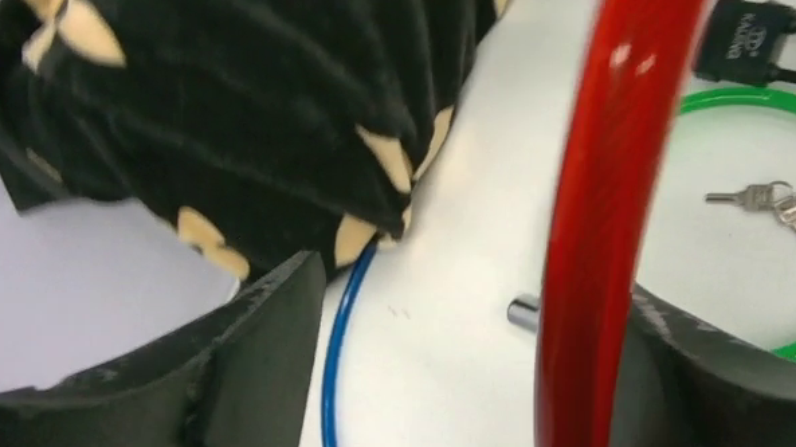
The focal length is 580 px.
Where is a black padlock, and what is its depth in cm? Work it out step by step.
Pixel: (751, 27)
Edge pixels: (774, 81), (783, 4)
Size in the image = sqrt((783 - 774)**2 + (81 - 4)**2) = 78 px
Physical size ~ 5.0 cm
Distance = focal length * physical size / size in the image = 580 * 5.0 / 78 = 37.2 cm
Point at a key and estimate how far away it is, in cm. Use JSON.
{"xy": [789, 208], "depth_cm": 35.7}
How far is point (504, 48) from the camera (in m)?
0.53
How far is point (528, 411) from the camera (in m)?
0.43
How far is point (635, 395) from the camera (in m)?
0.10
